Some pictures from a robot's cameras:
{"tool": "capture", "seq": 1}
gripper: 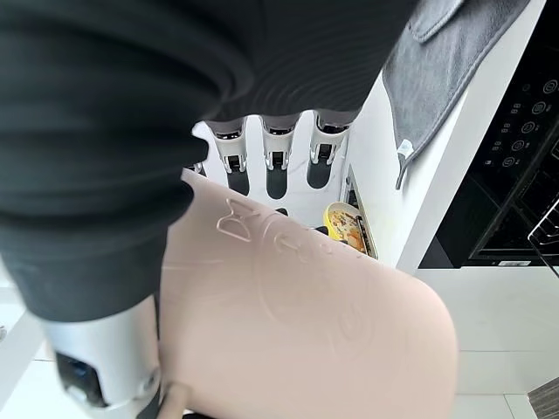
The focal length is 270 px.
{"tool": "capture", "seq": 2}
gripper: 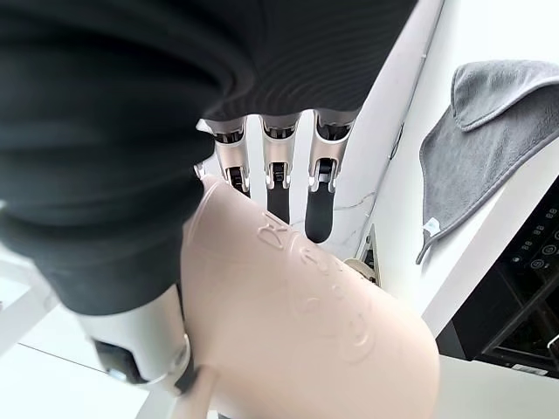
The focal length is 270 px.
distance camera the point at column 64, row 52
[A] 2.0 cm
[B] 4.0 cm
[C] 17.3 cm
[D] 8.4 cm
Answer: B
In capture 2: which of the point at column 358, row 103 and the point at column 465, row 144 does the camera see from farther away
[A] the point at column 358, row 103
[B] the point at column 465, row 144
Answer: B
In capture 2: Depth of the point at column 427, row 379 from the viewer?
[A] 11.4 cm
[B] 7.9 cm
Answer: A
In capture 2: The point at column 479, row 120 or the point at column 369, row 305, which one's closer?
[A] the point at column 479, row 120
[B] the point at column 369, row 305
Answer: B
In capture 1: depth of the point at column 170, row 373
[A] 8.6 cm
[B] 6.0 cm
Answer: A
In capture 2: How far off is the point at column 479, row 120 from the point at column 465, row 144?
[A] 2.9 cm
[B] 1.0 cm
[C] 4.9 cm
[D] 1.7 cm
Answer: A
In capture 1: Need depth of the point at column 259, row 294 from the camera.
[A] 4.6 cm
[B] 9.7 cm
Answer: B
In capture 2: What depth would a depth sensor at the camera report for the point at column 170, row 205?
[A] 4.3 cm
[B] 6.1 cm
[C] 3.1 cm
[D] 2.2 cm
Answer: B
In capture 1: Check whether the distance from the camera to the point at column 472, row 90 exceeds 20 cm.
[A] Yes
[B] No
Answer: A
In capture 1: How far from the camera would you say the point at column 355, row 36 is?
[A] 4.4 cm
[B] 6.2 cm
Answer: B
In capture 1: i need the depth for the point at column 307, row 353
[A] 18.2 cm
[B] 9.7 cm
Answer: B
